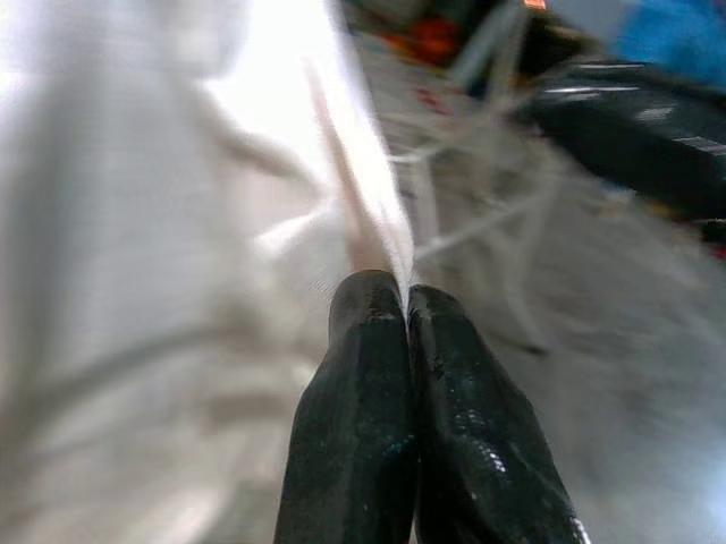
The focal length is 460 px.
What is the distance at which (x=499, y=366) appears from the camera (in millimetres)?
67

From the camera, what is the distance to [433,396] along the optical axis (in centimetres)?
6.2

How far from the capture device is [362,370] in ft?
0.20

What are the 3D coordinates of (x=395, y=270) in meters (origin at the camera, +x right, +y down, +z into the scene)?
(0.006, 0.000, 0.093)

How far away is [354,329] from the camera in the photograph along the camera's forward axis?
0.07m

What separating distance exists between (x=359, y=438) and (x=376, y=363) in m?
0.01

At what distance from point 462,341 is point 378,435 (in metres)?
0.02

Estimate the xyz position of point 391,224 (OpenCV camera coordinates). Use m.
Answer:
(0.006, -0.010, 0.097)

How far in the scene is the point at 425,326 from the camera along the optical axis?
0.07 meters

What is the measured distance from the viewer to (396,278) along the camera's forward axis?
91 millimetres

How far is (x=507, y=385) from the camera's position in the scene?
6.4 cm

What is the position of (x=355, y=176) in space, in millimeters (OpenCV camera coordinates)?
(-2, -21, 100)

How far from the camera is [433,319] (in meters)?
0.07

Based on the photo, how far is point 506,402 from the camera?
60 mm
